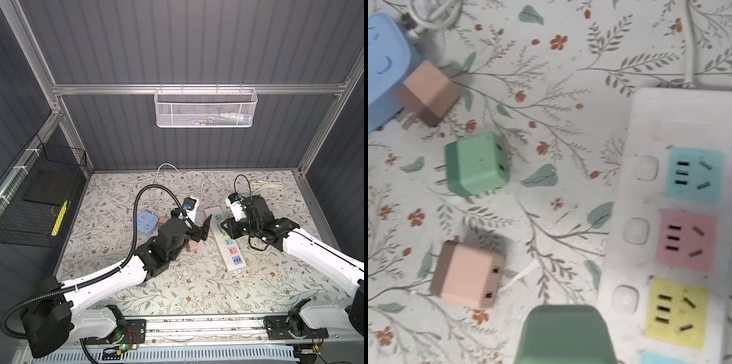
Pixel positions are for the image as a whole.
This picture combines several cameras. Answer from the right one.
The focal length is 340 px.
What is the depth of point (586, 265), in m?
0.258
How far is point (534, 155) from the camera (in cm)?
29.5
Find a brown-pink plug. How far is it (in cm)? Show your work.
Location: (427, 94)
Edges: (411, 113), (445, 75)
Size in pixels = sqrt((445 - 411)^2 + (113 - 75)^2) = 51 px
Physical size ≈ 4.4 cm
Distance from the camera = focal length * physical size / size in pixels = 340 * 4.4 / 51 = 29.3 cm
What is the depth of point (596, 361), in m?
0.078
